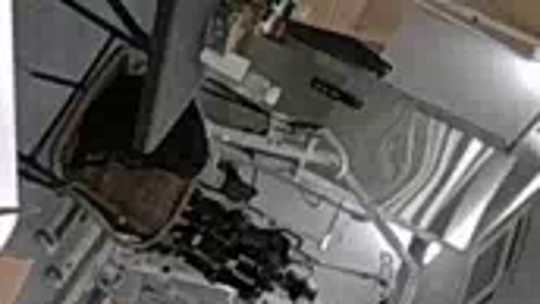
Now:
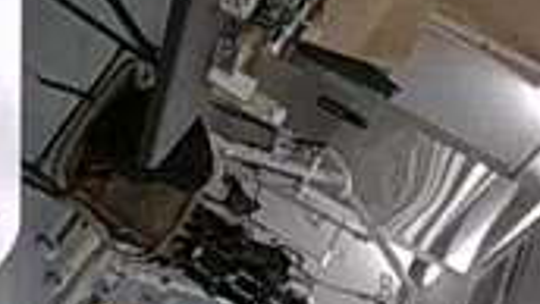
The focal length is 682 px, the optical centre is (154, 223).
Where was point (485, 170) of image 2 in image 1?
[481, 146]
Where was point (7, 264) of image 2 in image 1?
[7, 259]
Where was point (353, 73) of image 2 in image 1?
[345, 53]
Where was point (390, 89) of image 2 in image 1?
[383, 67]
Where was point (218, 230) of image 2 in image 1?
[217, 215]
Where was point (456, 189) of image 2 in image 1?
[453, 166]
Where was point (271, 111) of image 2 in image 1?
[265, 91]
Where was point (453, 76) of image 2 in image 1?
[445, 51]
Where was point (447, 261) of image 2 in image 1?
[447, 238]
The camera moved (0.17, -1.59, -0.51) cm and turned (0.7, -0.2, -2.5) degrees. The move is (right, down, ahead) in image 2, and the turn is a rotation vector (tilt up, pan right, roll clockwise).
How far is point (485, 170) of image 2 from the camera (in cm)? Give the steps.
Match in image 1: (481, 146)
Lens distortion: small
Corrected for the turn = (481, 146) rotated by (-0.7, 0.2, 2.5) degrees = (486, 169)
Parallax in x = 486 - 485 = 1 px, too small to triangulate
Depth ≈ 439.6 cm
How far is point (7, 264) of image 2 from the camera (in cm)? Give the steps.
Match in image 1: (7, 259)
Lens distortion: small
Corrected for the turn = (7, 259) rotated by (-0.7, 0.2, 2.5) degrees = (8, 261)
Parallax in y = 261 - 264 = -3 px, too small to triangulate
Depth ≈ 333.7 cm
